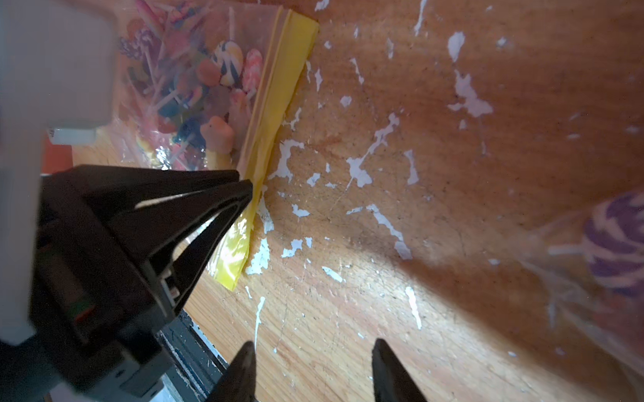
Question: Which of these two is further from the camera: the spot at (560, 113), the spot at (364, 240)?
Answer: spot at (364, 240)

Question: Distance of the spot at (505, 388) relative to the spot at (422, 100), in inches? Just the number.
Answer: 4.6

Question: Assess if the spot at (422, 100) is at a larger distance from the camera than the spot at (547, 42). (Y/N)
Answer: Y.

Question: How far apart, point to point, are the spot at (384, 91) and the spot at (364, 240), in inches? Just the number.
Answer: 2.7

